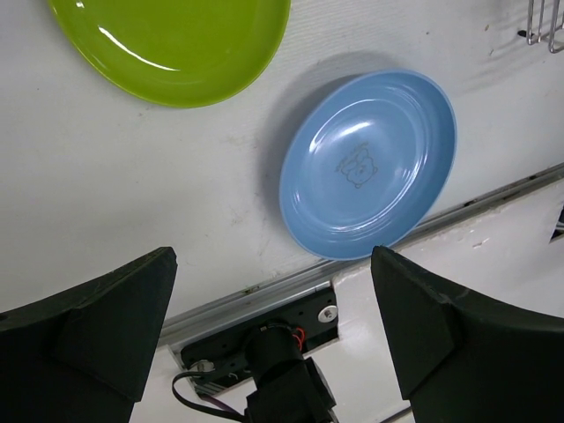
(1) Is the horizontal gap from the green plate at <179, 53> to the left edge bigger than half the image width? Return JSON.
Solution: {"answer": "no"}
(2) Suppose the blue plate at <371, 156> gets nudged to the left in the picture; would it end up more centred? Return JSON.
Solution: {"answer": "yes"}
(3) Suppose you trimmed away the right half of the picture. Would most of the blue plate at <371, 156> remain? Return JSON.
Solution: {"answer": "no"}
